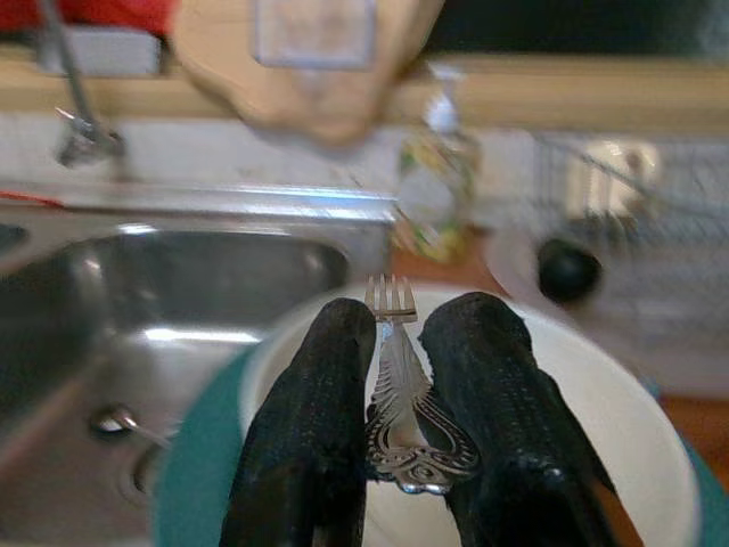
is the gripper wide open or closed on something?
it's closed on something, with its fingers still a little apart.
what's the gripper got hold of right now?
it's holding a silver fork between its fingers.
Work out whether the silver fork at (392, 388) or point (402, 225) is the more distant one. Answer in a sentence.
Point (402, 225) is the farther one.
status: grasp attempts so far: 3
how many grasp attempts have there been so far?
there have been 3 grasp attempts so far.
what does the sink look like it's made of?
the sink looks like it's made of stainless steel.
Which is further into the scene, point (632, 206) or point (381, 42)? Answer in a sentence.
Point (381, 42) is further away.
